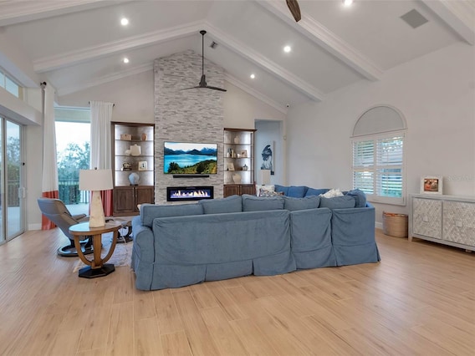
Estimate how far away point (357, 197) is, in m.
3.895
